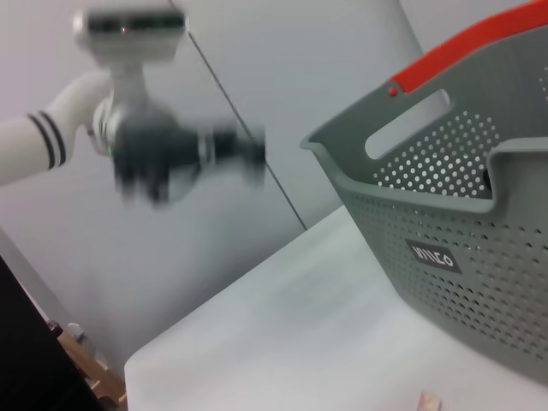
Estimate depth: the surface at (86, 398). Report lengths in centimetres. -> 80.3
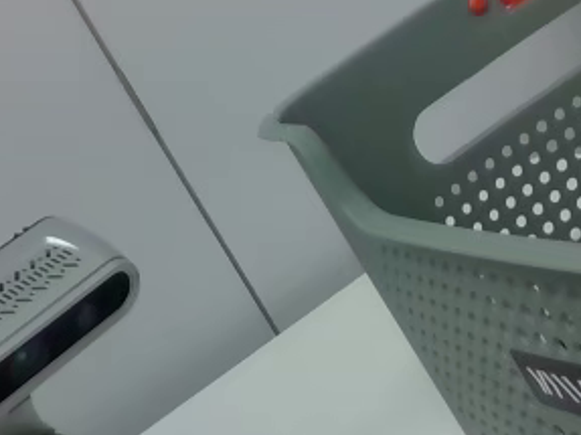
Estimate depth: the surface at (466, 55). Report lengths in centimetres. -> 54.6
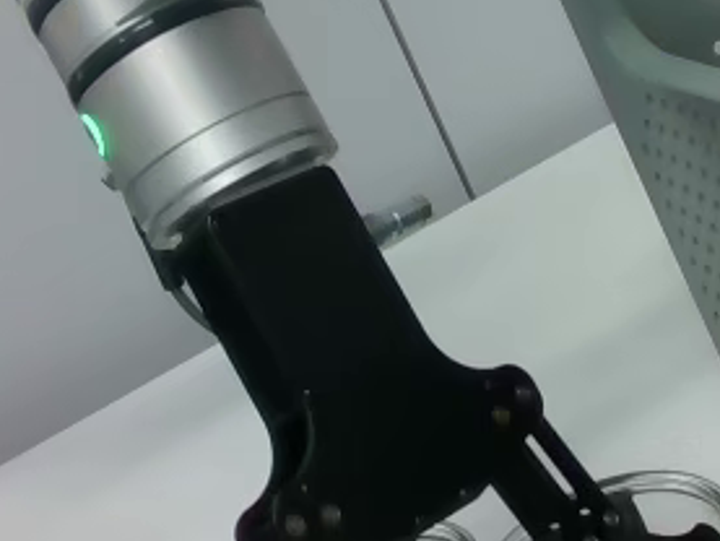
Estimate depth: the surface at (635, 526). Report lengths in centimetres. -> 43.3
